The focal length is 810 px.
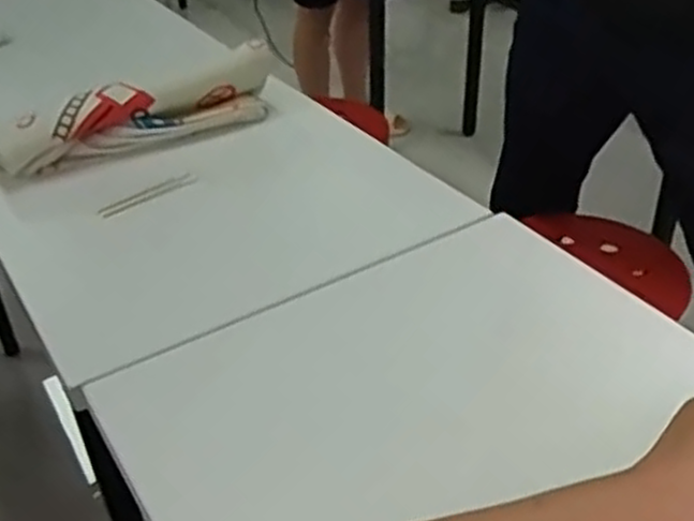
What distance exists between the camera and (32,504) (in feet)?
5.284

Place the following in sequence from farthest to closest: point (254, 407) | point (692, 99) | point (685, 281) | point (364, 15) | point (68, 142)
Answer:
point (364, 15) → point (685, 281) → point (692, 99) → point (68, 142) → point (254, 407)

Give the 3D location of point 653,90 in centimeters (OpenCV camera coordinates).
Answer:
(41.4, -22.9, 109.9)

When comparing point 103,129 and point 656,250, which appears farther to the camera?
point 656,250

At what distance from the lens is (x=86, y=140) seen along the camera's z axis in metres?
0.838

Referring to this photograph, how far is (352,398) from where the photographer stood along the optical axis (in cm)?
74.2

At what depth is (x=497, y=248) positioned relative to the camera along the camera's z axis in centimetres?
73.7

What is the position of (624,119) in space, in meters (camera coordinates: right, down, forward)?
(0.400, -0.203, 1.172)

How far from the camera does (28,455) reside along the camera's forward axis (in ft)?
5.355

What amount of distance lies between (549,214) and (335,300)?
0.767m

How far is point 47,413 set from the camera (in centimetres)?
166.3

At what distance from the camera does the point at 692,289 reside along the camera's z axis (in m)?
1.234

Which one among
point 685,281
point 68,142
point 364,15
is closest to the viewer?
point 68,142

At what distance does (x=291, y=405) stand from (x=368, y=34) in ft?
4.987

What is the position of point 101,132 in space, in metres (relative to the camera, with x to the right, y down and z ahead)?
(-0.257, -0.134, 0.842)

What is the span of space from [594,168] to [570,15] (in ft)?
0.861

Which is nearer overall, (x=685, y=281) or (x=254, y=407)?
(x=254, y=407)

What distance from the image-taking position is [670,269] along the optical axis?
1244mm

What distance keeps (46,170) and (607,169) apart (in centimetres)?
83.2

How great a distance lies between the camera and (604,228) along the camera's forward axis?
129.7 centimetres

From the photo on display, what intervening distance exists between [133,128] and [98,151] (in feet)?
0.151

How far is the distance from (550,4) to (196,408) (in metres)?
0.745

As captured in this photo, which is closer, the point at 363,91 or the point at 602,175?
the point at 602,175
